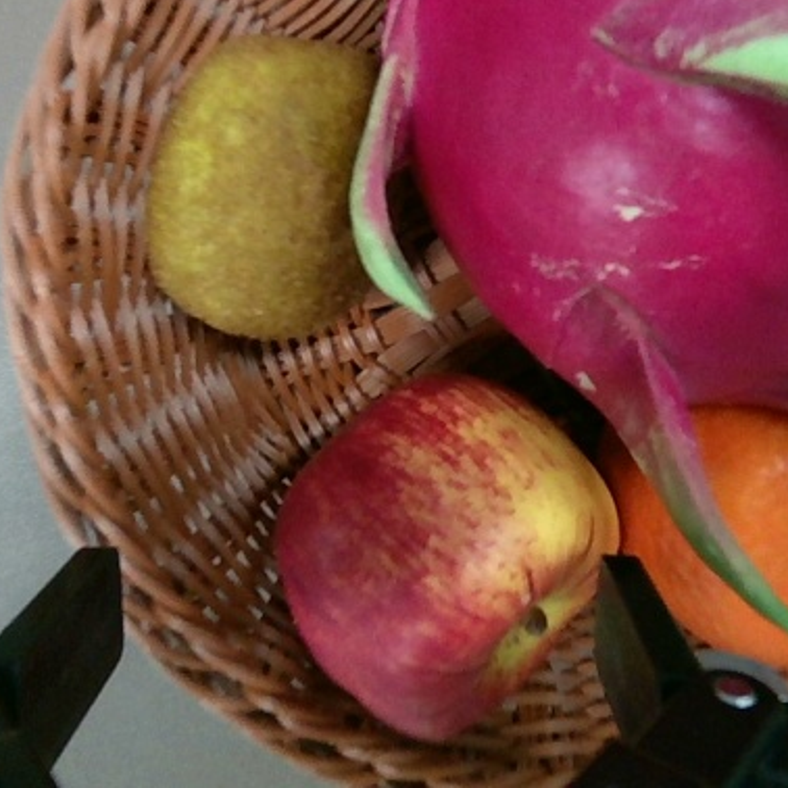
Prompt: If a strip of tape covers one side edge of the picture far enough to hide the apple near <442, 536> but not the yellow-green fruit near <253, 255>, which edge is it on: right or left?
1: left 2: right
Response: 2

Prompt: If the items were listed from top to bottom as they appear in the image, would the yellow-green fruit near <253, 255> come before the apple near <442, 536>?
1: yes 2: no
Response: 1

Prompt: If the apple near <442, 536> were turned to face away from the yellow-green fruit near <253, 255>, which way would it face in the image, left or right?
1: right 2: left
Response: 1

Prompt: After applying np.flipud to the image, which would appear higher, the yellow-green fruit near <253, 255> or the apple near <442, 536>?
1: the yellow-green fruit 2: the apple
Response: 2

Prompt: Should the operator aim the camera further right or left to push the oval wicker basket near <176, 428> out of the frame sooner?
1: right 2: left
Response: 1

